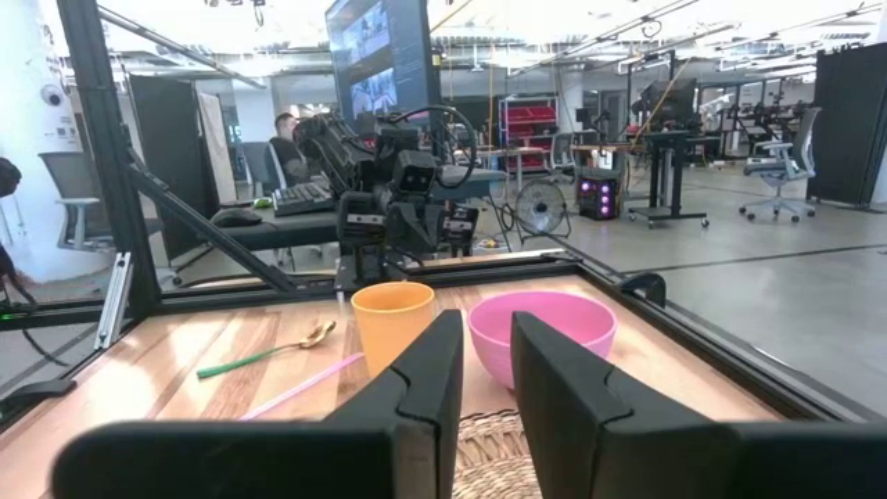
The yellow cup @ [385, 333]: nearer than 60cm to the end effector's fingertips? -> Yep
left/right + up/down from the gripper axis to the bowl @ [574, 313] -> 13.5cm right, 18.6cm down
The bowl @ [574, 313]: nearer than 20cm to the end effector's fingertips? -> Nope
